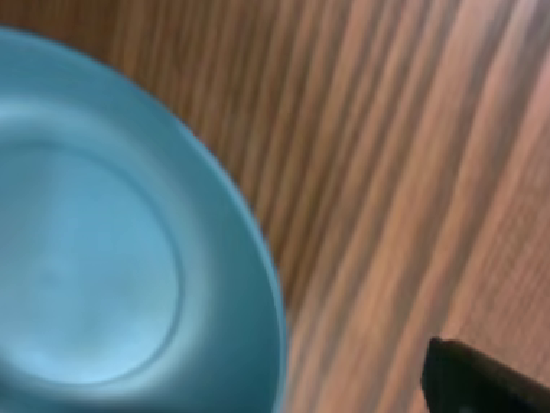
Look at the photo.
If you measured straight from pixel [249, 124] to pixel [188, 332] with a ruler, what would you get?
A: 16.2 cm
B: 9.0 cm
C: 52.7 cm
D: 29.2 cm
B
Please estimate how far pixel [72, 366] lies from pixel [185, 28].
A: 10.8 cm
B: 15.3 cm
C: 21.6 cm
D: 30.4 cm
B
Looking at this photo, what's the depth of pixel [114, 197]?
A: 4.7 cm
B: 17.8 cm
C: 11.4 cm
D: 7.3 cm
B
